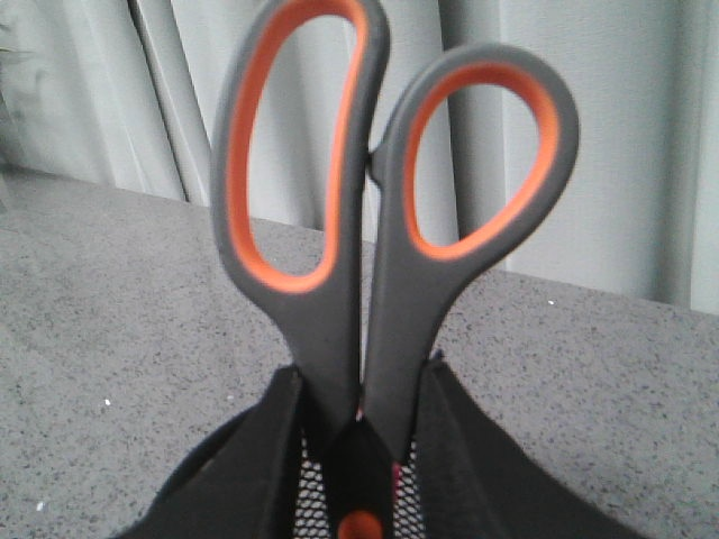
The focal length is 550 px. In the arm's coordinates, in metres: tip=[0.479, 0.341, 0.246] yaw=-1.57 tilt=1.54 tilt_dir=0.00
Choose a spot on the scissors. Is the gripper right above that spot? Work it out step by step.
Scissors: at (393, 264)
Going straight down, the gripper lands at: (366, 407)
Error right in the picture ≈ 0.010 m
Error up in the picture ≈ 0.012 m
Picture right, in the arm's axes = (cos(yaw), sin(yaw)) = (cos(-1.57), sin(-1.57)) = (0.001, -1.000)
Picture up, in the arm's axes = (-sin(yaw), cos(yaw)) = (1.000, 0.001)
Move = error right * picture right + error up * picture up = 0.010 * (0.001, -1.000) + 0.012 * (1.000, 0.001) = (0.012, -0.010) m
New position = tip + move = (0.479, 0.341) + (0.012, -0.010) = (0.491, 0.331) m
Length of the move = sqrt(0.012^2 + (-0.010)^2) = 0.016 m
Lined up (within 0.02 m)? 0.016 < 0.02, so yes
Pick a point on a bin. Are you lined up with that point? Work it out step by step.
Bin: at (407, 509)
Going straight down, the gripper lands at: (366, 407)
Error right in the picture ≈ 0.005 m
Error up in the picture ≈ 0.007 m (as if seen from straight overhead; perspective puts the point's pixel below the landing spot)
Picture right, in the arm's axes = (cos(yaw), sin(yaw)) = (cos(-1.57), sin(-1.57)) = (0.001, -1.000)
Picture up, in the arm's axes = (-sin(yaw), cos(yaw)) = (1.000, 0.001)
Move = error right * picture right + error up * picture up = 0.005 * (0.001, -1.000) + 0.007 * (1.000, 0.001) = (0.007, -0.005) m
New position = tip + move = (0.479, 0.341) + (0.007, -0.005) = (0.486, 0.336) m
Length of the move = sqrt(0.007^2 + (-0.005)^2) = 0.009 m
Lined up (within 0.02 m)? 0.009 < 0.02, so yes
